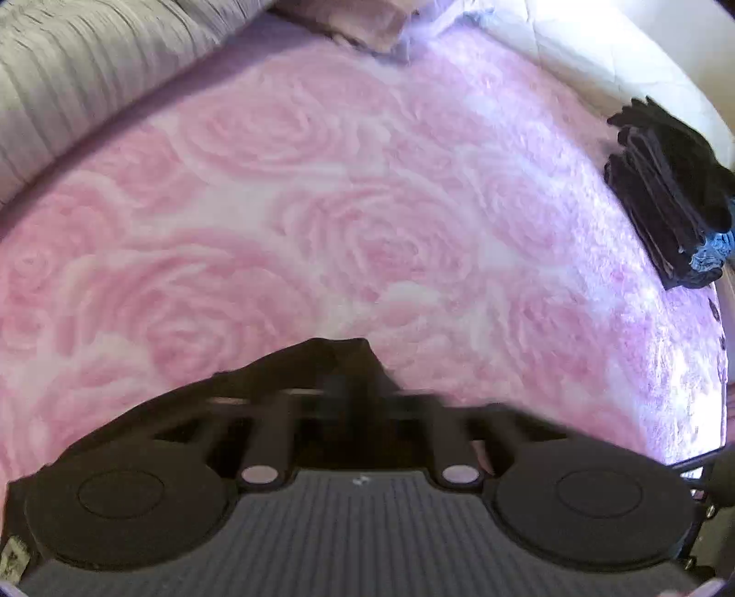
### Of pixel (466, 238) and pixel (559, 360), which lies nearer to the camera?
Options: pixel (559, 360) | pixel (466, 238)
pixel (559, 360)

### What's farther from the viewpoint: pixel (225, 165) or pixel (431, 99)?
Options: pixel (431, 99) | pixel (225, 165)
pixel (431, 99)

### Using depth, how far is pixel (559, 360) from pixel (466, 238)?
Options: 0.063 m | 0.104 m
0.104 m

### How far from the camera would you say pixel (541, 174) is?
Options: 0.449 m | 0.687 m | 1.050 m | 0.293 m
0.293 m

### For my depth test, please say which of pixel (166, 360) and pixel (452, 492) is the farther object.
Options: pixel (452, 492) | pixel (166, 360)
pixel (166, 360)

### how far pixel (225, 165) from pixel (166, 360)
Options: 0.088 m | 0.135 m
0.135 m

